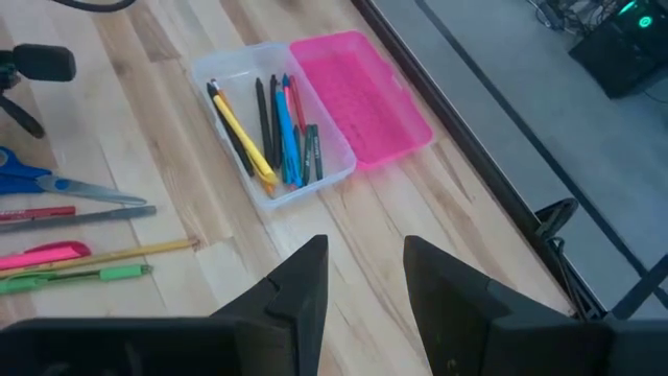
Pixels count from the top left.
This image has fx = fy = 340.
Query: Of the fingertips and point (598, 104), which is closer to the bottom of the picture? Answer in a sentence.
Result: The fingertips are closer to the bottom edge than point (598, 104).
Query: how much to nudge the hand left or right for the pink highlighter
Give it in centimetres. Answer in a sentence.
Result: Centering the tool tip on the pink highlighter calls for a sideways translation of 27.1 centimetres left.
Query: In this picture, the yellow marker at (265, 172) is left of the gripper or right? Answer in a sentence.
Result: Aligning the TCP with the yellow marker at (265, 172) requires a shift to the left.
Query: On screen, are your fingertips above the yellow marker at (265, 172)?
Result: No.
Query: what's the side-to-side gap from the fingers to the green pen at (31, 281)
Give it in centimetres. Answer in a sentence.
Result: The TCP must translate sideways to align with the green pen at (31, 281), by 28.6 centimetres left.
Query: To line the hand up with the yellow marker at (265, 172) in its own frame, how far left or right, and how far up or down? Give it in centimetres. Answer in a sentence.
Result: To center the yellow marker at (265, 172) on the tool axis, the gripper moves 9.1 centimetres left and 6.5 centimetres down.
